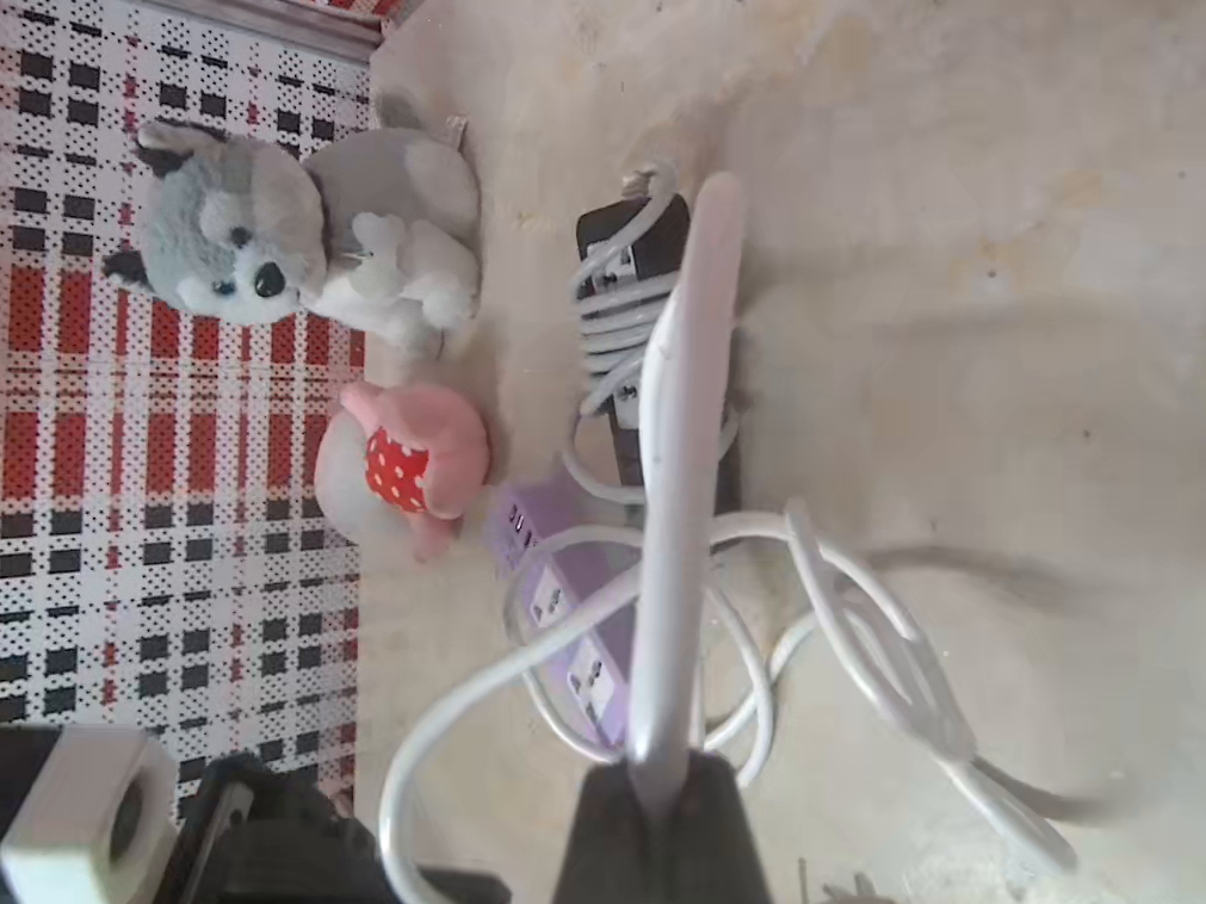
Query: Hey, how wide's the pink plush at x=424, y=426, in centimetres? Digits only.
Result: 9.6
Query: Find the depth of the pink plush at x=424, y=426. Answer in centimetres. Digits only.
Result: 55.2
